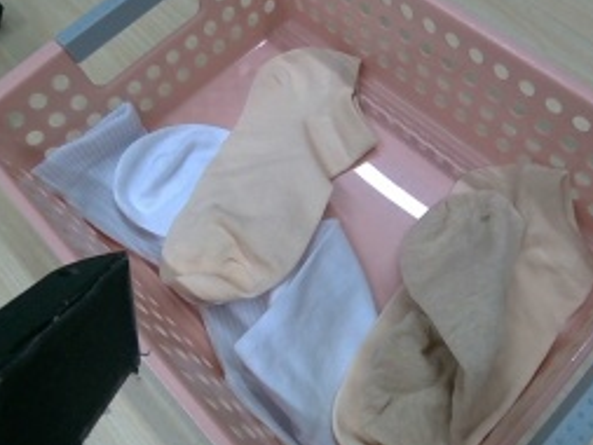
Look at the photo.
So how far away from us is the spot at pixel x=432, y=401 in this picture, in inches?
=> 9 in
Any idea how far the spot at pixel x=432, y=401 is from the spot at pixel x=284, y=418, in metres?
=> 0.07 m
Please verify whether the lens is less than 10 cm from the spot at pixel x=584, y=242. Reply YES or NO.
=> NO
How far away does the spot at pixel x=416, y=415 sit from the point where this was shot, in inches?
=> 9 in
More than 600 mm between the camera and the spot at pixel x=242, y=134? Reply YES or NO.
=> NO
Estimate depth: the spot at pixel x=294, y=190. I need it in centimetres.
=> 28 cm
